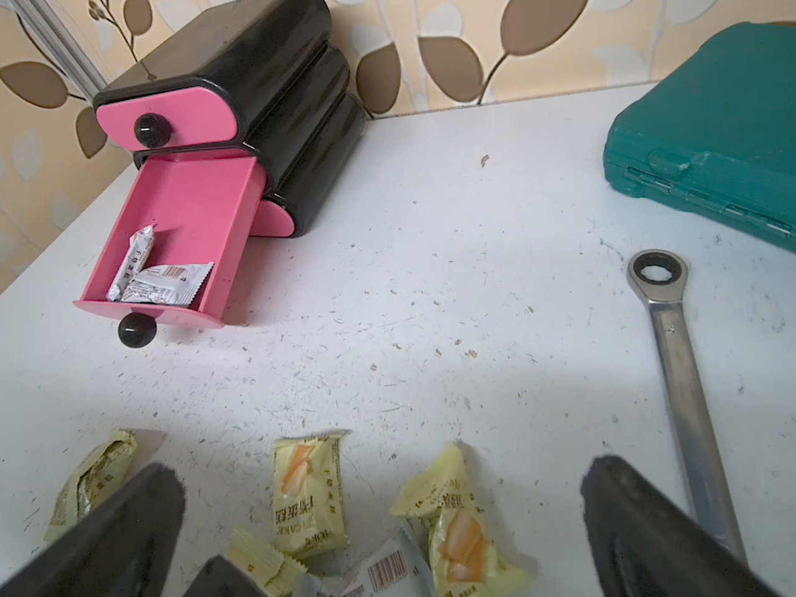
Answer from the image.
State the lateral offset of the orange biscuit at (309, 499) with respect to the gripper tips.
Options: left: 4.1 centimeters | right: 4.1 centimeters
left: 4.1 centimeters
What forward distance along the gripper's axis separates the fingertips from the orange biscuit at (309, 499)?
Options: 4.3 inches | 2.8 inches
4.3 inches
